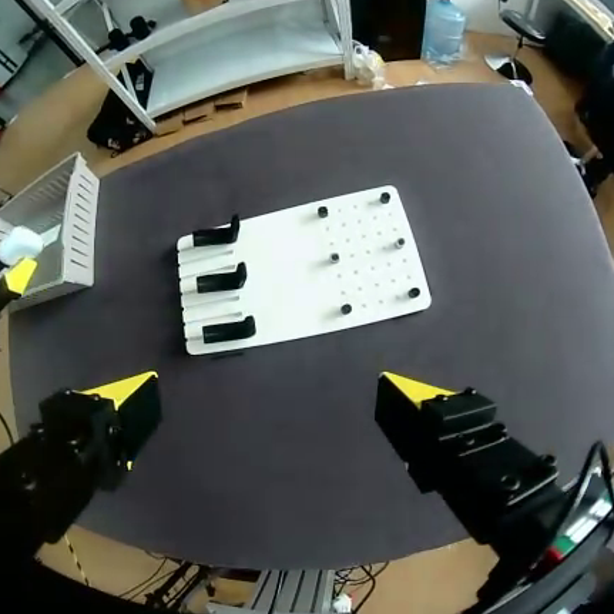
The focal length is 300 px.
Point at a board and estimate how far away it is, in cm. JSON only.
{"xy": [359, 248], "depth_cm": 34.3}
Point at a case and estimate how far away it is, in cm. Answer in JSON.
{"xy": [19, 242], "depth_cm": 21.6}
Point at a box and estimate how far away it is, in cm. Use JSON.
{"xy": [67, 225], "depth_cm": 37.4}
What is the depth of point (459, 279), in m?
0.31
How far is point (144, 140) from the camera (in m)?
1.51
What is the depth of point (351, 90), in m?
1.32
